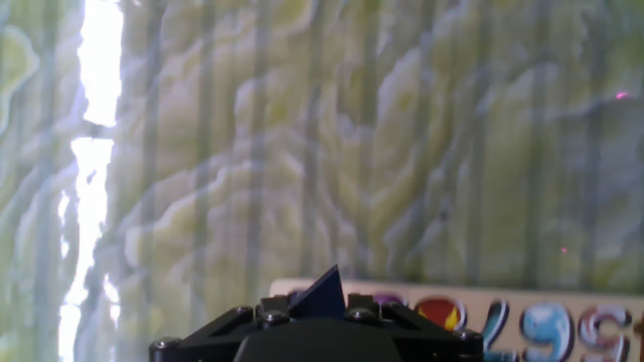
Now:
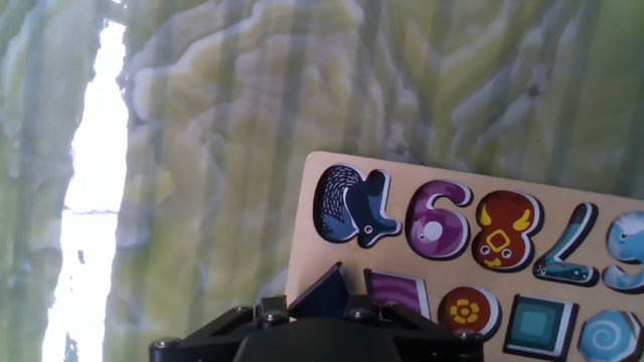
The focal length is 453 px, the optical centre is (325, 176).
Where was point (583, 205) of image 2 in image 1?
[497, 301]
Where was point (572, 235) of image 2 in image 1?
[493, 327]
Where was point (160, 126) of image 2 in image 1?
[152, 272]
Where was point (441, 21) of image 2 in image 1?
[364, 169]
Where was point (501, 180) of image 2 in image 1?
[429, 287]
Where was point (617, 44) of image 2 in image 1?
[501, 173]
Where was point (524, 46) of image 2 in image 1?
[431, 181]
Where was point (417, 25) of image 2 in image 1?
[346, 174]
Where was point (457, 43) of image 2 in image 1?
[379, 184]
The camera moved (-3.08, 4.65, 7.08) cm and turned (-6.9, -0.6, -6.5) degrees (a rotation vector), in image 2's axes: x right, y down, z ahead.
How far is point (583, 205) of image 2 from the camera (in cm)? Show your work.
Match in image 1: (497, 301)
Lens distortion: small
Corrected for the turn = (497, 301) rotated by (6.9, 0.6, 6.5) degrees = (486, 263)
Parallax in x = 486 - 583 = -97 px
Pixels from centre = 486 - 325 = 161 px
Depth = (focal length · move right - pixels from centre · move ahead) / parallax = (453 · (-3.08) - 161 · 7.08) / (-97) = (-1395.24 - 1139.88) / (-97) = -2535.12 / (-97) = 26.1 cm
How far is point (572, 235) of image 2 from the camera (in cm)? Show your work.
Match in image 1: (493, 327)
Lens distortion: small
Corrected for the turn = (493, 327) rotated by (6.9, 0.6, 6.5) degrees = (478, 286)
Parallax in x = 478 - 572 = -94 px
Pixels from centre = 478 - 325 = 153 px
Depth = (focal length · move right - pixels from centre · move ahead) / parallax = (453 · (-3.08) - 153 · 7.08) / (-94) = (-1395.24 - 1083.24) / (-94) = -2478.48 / (-94) = 26.4 cm
